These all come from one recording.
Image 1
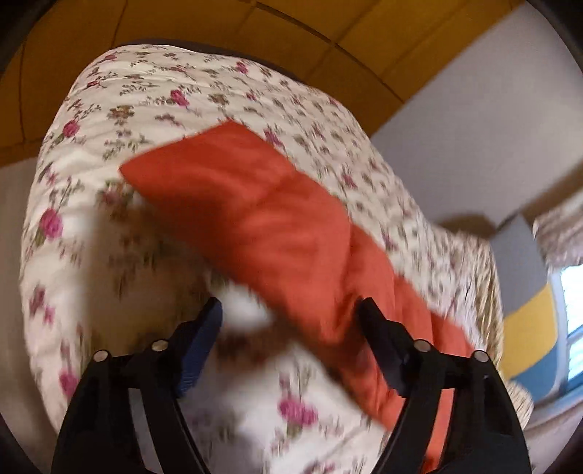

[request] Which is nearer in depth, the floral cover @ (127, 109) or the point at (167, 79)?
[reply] floral cover @ (127, 109)
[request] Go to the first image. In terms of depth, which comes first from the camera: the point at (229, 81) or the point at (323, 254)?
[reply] point at (323, 254)
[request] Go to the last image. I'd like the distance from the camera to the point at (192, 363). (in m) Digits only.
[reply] 0.067
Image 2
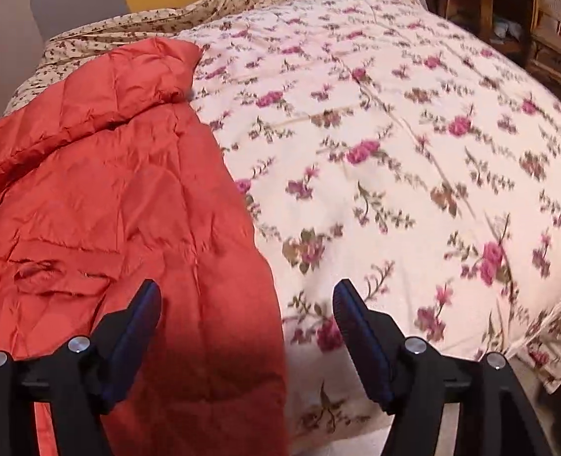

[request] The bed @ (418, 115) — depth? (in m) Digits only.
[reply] 0.235
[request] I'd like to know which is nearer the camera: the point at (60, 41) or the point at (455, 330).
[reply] point at (455, 330)
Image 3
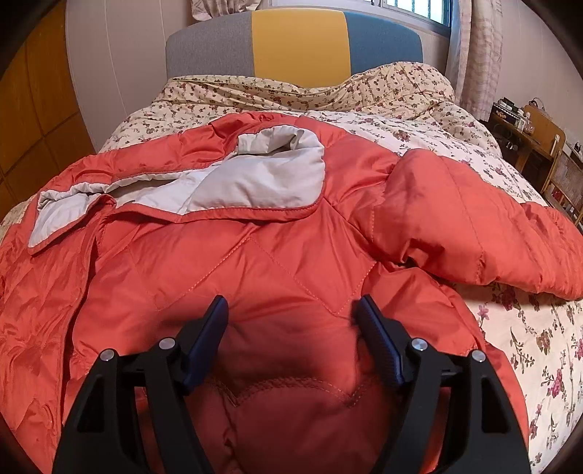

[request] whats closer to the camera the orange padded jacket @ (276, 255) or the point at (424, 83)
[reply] orange padded jacket @ (276, 255)
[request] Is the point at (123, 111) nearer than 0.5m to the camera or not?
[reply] No
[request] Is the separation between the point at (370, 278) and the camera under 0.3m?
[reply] Yes
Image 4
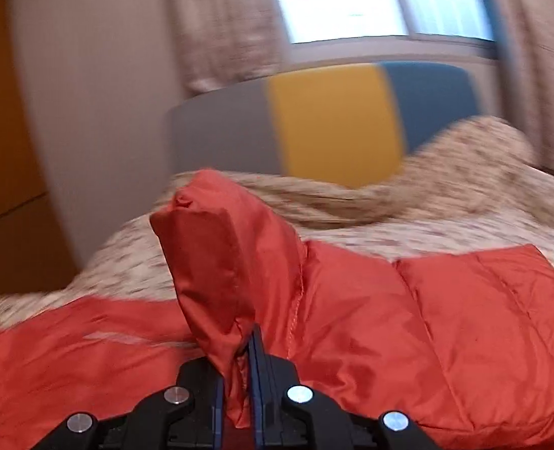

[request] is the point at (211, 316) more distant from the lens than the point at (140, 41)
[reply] No
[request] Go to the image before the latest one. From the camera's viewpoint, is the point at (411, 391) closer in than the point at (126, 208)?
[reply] Yes
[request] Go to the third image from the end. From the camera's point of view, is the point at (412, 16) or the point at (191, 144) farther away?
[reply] point at (412, 16)
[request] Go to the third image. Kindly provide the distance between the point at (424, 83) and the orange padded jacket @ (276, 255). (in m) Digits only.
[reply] 1.044
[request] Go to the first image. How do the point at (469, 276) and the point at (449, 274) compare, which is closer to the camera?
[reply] point at (449, 274)
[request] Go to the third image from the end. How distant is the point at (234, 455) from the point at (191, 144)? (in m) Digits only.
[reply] 0.219
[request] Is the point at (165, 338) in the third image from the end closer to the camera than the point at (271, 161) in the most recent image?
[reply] Yes
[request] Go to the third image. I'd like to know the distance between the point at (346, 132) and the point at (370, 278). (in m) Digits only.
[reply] 0.188
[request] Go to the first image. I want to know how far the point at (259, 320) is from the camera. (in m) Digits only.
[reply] 0.127
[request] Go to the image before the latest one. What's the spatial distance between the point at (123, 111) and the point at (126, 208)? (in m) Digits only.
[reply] 1.533
